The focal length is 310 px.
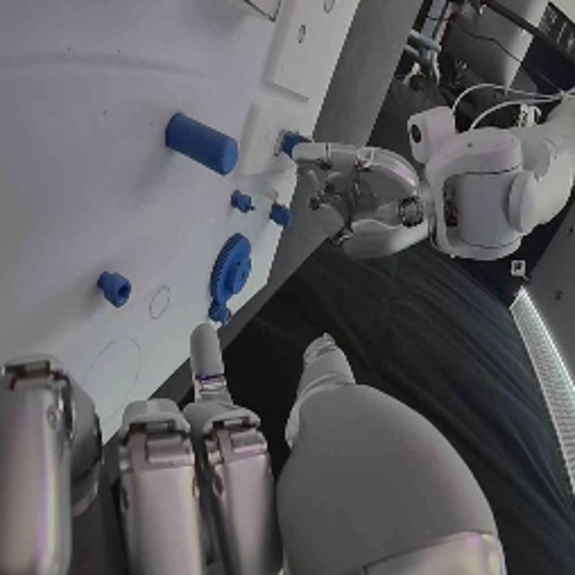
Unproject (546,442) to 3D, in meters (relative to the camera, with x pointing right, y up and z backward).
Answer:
(1.580, -0.657, -1.332)

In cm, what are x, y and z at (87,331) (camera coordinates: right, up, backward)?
(-10.5, -1.4, -13.9)

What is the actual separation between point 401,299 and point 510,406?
822 millimetres

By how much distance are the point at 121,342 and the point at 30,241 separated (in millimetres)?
108

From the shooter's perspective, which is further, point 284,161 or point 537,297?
point 537,297

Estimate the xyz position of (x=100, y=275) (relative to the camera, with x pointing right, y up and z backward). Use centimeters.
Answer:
(-9.3, 0.9, -13.8)

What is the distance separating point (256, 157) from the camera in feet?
0.849

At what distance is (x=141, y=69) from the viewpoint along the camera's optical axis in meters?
0.117

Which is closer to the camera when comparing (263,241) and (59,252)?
(59,252)

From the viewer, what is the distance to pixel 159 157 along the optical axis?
0.148 meters

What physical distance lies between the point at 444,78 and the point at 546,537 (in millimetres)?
2658

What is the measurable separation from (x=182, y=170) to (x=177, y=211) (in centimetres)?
2.2

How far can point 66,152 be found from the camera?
0.098m

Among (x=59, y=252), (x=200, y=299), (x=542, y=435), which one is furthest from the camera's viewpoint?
(x=542, y=435)

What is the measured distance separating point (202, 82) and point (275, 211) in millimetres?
208

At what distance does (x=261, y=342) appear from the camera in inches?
38.19

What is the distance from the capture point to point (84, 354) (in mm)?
158

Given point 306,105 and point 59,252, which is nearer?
point 59,252

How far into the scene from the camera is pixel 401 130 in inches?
50.33

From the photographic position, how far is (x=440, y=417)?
108.0cm

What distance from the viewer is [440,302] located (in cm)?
181.2

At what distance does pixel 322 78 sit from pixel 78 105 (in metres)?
0.280

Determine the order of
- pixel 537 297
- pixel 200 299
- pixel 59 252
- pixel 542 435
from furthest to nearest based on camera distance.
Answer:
pixel 537 297 > pixel 542 435 > pixel 200 299 > pixel 59 252
